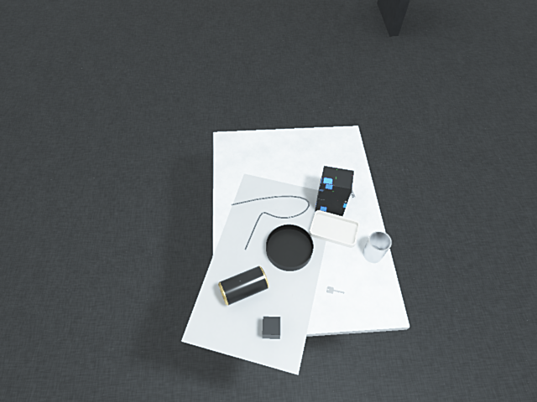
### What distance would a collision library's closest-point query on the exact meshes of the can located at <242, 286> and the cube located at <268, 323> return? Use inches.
About 2.6 in

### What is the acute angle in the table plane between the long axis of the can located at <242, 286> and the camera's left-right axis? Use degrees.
About 24 deg

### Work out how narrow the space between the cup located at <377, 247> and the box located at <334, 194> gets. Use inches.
About 4.5 in

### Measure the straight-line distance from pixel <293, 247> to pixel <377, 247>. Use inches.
About 9.6 in

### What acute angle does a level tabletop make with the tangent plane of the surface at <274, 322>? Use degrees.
About 0 deg

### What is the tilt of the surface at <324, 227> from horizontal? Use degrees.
About 0 deg

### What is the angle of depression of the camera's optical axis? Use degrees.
About 58 deg

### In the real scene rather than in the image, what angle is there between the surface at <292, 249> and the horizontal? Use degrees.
About 0 deg

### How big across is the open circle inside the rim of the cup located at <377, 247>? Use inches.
About 2.2 in

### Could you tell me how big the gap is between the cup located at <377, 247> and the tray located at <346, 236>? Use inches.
About 1.1 in

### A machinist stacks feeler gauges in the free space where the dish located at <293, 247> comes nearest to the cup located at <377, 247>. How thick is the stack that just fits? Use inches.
About 5.7 in

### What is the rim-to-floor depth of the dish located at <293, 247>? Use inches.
About 1.0 in

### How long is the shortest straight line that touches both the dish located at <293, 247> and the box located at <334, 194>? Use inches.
About 3.3 in

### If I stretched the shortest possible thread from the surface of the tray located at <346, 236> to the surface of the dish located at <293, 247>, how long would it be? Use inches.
About 0.5 in

